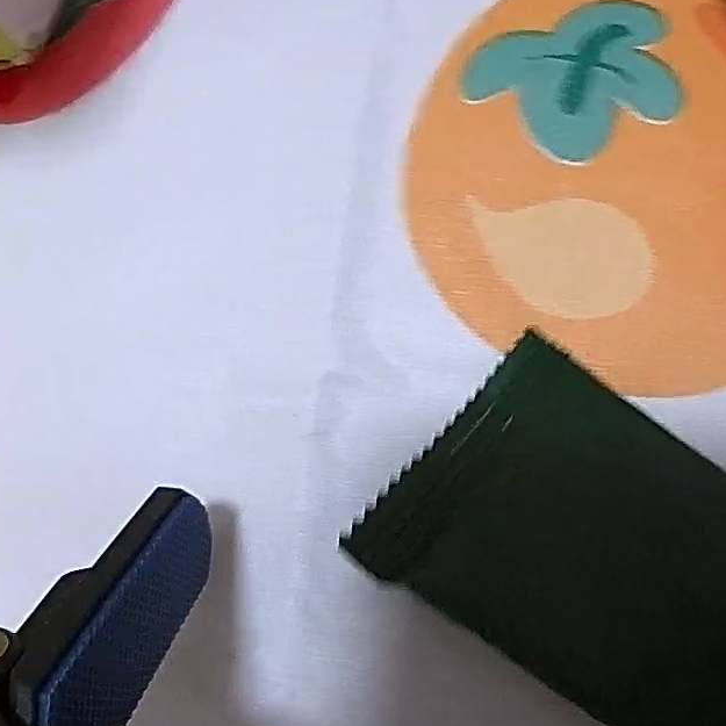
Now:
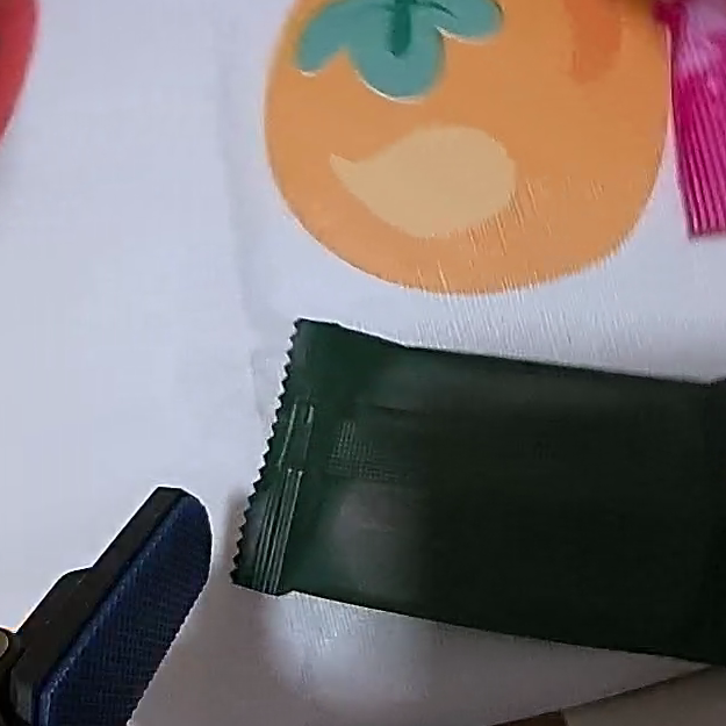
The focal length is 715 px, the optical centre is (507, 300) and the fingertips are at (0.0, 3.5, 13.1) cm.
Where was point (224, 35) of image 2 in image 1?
[388, 33]
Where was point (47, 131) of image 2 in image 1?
[175, 69]
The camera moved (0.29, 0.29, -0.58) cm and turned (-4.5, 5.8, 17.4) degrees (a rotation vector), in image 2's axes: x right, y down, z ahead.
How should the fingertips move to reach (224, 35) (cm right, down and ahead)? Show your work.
Same point in image 1: (388, 33)
Lens distortion: too large to triangulate
Depth by eye ~ 13.5 cm
Right of the camera ~ -6.0 cm
Down from the camera ~ -5.6 cm
From the fingertips = (right, down, depth) - fingertips = (-6.0, -5.6, 13.5) - (0.0, 3.5, 13.1) = (-6.0, -9.1, 0.4) cm
Between the fingers? no
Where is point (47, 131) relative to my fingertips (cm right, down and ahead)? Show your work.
Same point in image 1: (175, 69)
Lens distortion: too large to triangulate
Depth by eye ~ 13.3 cm
Right of the camera ~ -10.3 cm
Down from the camera ~ -3.8 cm
From the fingertips = (right, down, depth) - fingertips = (-10.3, -3.8, 13.3) - (0.0, 3.5, 13.1) = (-10.3, -7.3, 0.2) cm
Between the fingers? no
